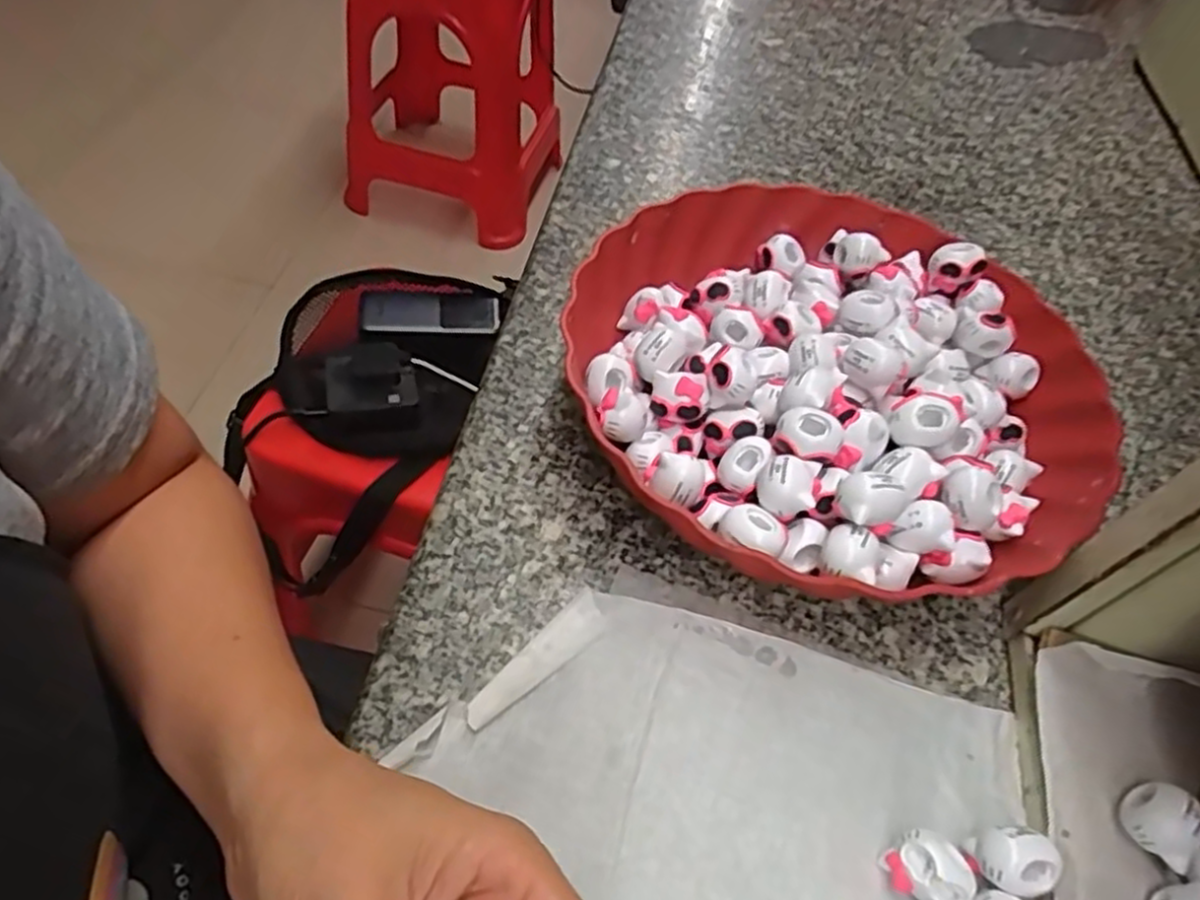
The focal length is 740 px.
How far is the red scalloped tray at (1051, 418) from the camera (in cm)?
34.5
